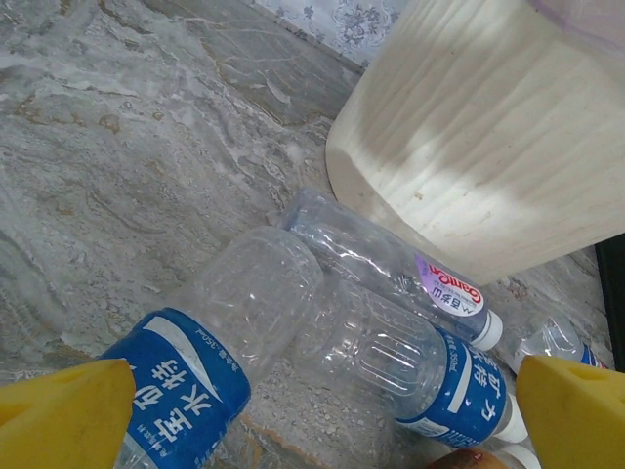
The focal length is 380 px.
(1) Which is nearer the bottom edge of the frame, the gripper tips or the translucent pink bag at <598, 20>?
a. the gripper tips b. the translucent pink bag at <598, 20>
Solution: a
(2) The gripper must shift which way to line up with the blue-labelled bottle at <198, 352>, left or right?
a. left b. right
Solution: a
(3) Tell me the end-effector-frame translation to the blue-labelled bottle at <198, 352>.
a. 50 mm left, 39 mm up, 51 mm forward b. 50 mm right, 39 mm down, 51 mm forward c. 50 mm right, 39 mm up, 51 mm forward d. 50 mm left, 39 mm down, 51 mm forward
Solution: d
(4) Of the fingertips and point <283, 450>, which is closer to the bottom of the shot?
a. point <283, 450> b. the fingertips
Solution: a
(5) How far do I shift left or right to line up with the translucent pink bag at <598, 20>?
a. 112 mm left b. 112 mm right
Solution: b
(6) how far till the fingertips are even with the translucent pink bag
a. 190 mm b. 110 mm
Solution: b
